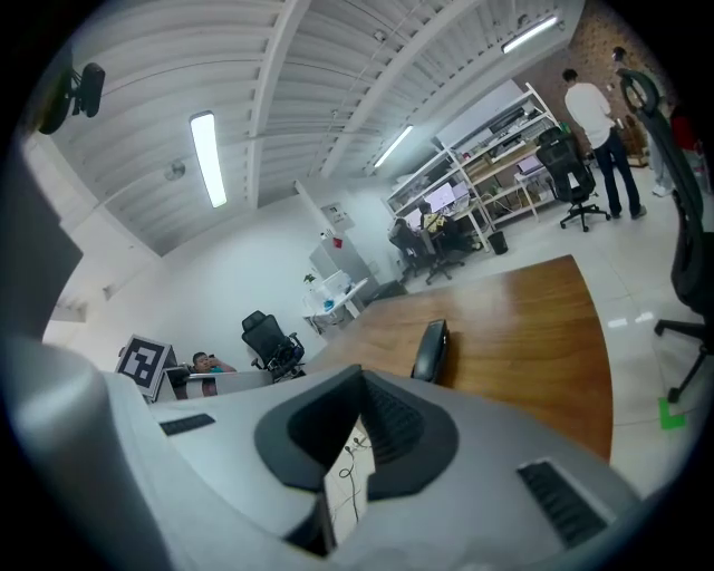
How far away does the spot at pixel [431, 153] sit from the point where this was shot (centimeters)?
Roughly 401.4 centimeters.
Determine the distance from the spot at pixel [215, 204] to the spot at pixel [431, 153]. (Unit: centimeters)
Roughly 537.3 centimeters.
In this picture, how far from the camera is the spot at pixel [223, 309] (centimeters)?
Roughly 185.9 centimeters.
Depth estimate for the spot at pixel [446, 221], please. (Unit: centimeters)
Roughly 221.0 centimeters.
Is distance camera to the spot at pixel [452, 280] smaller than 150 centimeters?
No.
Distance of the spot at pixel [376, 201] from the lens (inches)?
Roughly 145.2 inches.
